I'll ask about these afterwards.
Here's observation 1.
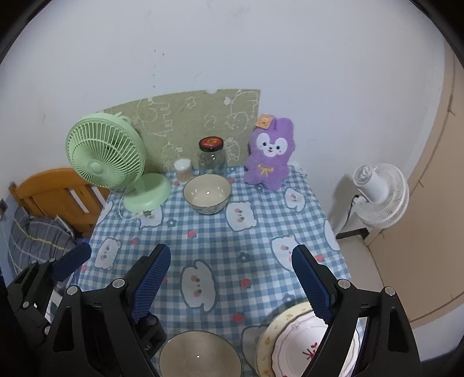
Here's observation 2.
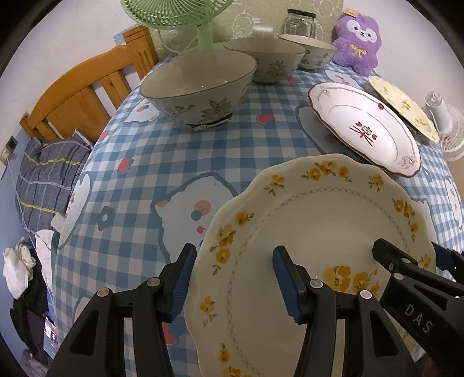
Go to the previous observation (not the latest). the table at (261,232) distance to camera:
447 millimeters
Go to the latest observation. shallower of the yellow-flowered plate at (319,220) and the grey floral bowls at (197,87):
the yellow-flowered plate
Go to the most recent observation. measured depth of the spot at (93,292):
122 millimeters
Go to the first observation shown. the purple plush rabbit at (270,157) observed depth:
495 millimeters
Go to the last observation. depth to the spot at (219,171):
171 millimeters
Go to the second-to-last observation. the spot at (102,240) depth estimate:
415 millimeters
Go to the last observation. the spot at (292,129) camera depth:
191 millimeters
